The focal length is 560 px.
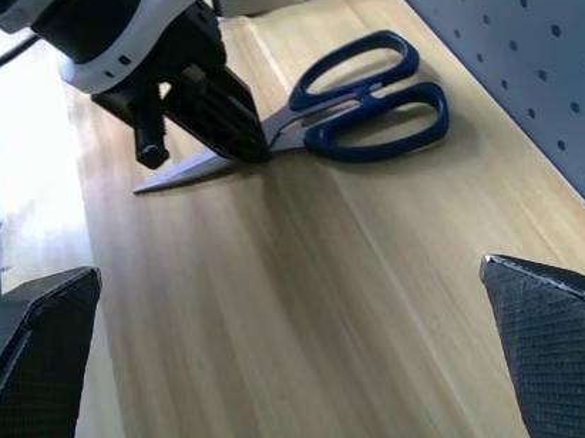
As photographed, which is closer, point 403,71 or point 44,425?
point 44,425

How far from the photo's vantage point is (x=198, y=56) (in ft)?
0.828

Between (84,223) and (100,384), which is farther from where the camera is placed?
(84,223)

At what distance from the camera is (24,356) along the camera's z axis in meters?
0.066

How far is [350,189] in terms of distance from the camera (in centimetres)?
28.3

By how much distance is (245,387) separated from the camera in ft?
0.761

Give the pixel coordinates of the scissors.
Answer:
(356,117)

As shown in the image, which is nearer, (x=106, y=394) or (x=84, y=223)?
(x=106, y=394)

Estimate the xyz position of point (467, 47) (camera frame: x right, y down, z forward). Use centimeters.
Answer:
(9.7, -9.5, 32.5)

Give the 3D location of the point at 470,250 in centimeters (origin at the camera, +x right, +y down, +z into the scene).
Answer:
(7.8, 1.4, 25.4)

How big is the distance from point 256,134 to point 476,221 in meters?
0.118

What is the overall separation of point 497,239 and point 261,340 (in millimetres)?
113

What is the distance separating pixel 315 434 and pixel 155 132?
0.478ft

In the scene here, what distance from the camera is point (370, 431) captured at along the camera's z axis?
215mm

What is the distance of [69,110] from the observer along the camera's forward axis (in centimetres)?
35.5

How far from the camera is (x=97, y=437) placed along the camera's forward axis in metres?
0.226

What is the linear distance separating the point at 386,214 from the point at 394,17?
6.09 inches

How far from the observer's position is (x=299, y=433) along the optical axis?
21.8 cm
